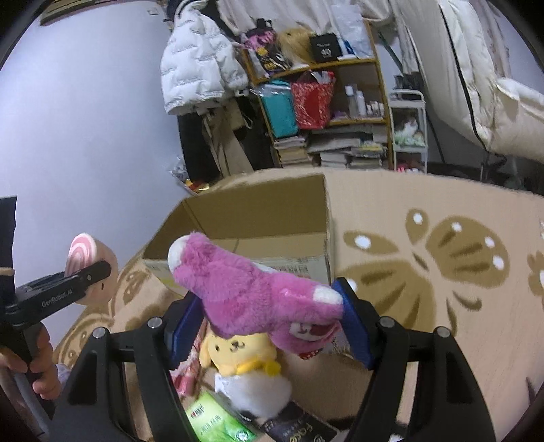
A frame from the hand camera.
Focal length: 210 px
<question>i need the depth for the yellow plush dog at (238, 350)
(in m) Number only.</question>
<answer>0.193</answer>
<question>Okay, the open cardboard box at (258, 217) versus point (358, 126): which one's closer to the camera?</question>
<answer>open cardboard box at (258, 217)</answer>
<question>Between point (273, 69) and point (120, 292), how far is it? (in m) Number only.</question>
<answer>1.190</answer>
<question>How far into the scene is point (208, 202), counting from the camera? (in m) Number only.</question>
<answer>0.342</answer>
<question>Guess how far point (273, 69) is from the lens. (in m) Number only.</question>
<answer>0.904</answer>
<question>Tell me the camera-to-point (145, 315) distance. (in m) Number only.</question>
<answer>0.303</answer>
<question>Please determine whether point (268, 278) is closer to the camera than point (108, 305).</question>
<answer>Yep.</answer>
